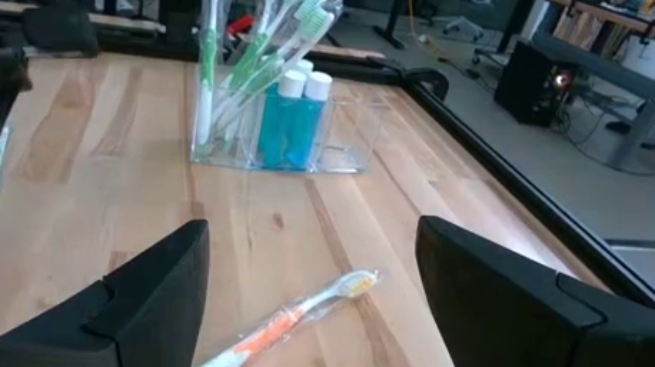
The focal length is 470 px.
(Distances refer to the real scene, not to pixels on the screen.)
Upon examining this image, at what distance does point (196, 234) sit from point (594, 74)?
3579mm

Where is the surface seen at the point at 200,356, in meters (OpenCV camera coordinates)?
(-0.072, 0.099, 0.263)

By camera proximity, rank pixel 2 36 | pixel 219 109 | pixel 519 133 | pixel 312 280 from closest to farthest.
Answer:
pixel 2 36 → pixel 312 280 → pixel 219 109 → pixel 519 133

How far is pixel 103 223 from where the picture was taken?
1.087 ft

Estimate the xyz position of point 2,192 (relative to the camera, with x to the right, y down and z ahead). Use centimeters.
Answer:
(-24.7, 0.7, 32.8)

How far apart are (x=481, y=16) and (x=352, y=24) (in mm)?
1536

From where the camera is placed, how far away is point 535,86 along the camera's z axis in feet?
10.756

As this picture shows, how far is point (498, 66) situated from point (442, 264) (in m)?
4.759

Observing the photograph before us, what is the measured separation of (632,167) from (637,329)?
359.0 centimetres

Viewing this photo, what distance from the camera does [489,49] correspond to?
194.45 inches

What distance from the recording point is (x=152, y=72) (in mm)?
593

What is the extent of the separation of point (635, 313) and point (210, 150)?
1.358 feet

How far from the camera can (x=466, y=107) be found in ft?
11.139

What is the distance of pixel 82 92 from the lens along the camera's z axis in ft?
1.631

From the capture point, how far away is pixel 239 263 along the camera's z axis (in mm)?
334

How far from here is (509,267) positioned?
0.085 metres

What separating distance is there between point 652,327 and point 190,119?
0.487 meters

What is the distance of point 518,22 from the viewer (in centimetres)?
488.1

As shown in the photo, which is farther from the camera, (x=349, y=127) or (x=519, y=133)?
(x=519, y=133)

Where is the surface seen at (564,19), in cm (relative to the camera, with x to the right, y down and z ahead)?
(169.1, -118.5, 348.3)

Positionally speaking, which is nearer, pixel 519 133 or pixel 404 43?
pixel 519 133

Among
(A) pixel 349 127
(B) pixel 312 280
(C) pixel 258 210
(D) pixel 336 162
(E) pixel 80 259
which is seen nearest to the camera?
(E) pixel 80 259

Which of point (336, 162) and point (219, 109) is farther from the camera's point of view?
point (336, 162)
